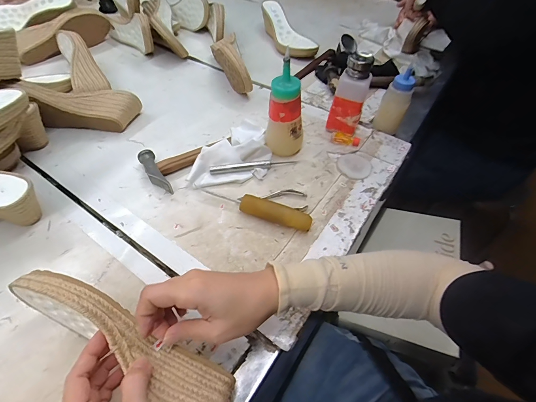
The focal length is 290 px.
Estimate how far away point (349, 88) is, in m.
0.48
